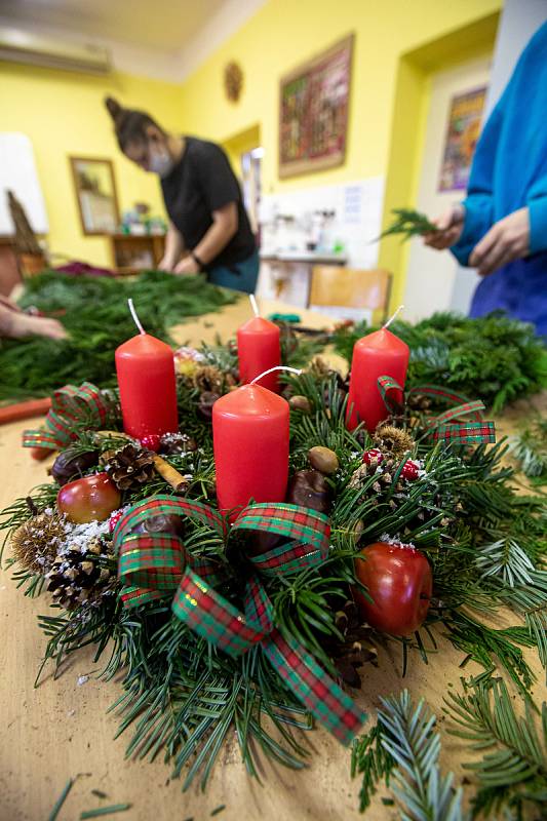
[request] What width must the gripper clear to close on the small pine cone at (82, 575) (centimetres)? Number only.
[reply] 4.3
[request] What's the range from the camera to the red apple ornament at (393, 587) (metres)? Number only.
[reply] 0.267
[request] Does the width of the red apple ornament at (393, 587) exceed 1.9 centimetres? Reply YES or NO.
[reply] YES
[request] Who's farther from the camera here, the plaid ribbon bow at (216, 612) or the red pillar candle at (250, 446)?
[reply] red pillar candle
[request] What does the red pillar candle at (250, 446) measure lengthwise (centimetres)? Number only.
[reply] 7.3
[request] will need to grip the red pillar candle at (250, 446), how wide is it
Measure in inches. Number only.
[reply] 1.8
